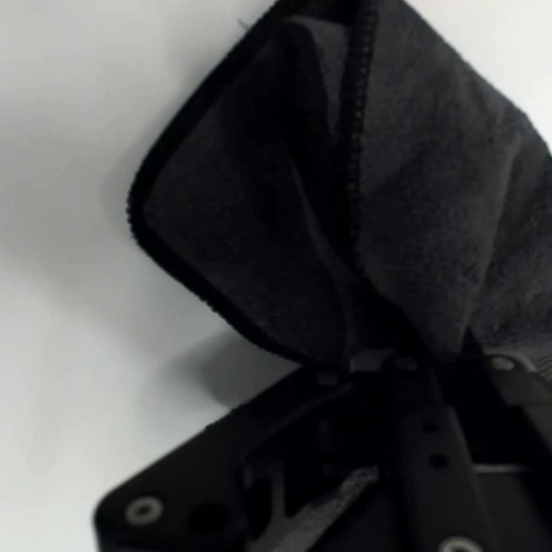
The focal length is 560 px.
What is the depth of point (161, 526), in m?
0.081
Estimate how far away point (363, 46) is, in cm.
14.2
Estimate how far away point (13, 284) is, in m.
0.184
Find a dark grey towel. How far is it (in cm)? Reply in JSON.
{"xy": [354, 205], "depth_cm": 13.9}
